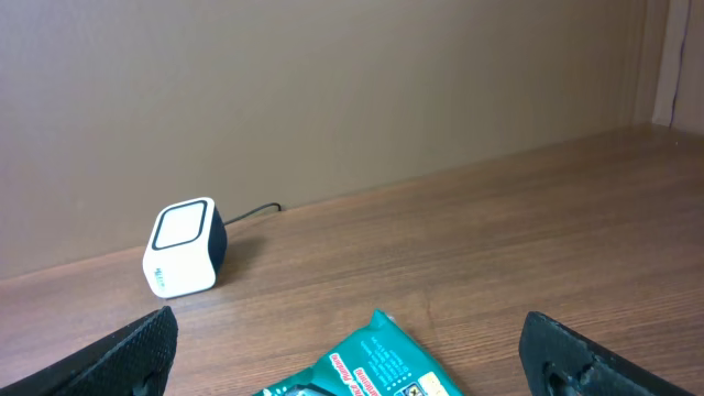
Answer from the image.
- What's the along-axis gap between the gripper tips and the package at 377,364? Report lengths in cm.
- Approximately 12.0 cm
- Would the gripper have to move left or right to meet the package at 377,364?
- Right
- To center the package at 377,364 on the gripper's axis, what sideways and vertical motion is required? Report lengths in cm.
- 2.1 cm right, 15.6 cm down
